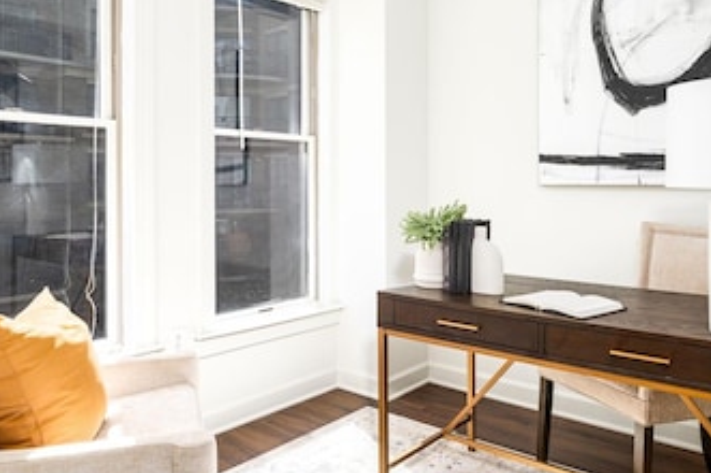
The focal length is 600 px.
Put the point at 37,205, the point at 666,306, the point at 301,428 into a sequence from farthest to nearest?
the point at 301,428 → the point at 37,205 → the point at 666,306

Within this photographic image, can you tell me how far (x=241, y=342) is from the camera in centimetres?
314

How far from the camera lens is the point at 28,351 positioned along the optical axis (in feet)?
5.89

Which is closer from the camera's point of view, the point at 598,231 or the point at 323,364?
the point at 598,231

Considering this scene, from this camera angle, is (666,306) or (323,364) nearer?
(666,306)

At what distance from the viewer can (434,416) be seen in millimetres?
3181

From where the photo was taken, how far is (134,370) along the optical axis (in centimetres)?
235

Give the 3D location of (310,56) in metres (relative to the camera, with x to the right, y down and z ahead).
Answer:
(-0.26, -1.09, 3.56)

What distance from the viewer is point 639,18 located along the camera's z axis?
2.68m

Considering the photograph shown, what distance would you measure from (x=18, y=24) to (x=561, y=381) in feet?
8.38

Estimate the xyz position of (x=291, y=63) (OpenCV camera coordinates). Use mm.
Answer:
(-364, -1023, 3458)

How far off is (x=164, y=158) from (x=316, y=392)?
5.24ft

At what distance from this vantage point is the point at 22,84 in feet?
8.04

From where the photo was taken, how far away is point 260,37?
128 inches

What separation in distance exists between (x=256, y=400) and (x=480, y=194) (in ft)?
5.44

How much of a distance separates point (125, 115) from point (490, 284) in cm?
177

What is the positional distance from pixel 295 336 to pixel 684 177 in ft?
7.74

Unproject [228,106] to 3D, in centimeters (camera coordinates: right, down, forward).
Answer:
(-65, -69, 314)

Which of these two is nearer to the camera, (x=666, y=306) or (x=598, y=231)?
(x=666, y=306)

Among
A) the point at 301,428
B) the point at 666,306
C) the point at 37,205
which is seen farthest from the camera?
the point at 301,428

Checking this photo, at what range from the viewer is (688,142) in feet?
4.95

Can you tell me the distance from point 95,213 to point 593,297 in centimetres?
211

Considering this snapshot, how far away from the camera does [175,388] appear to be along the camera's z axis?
7.78 feet
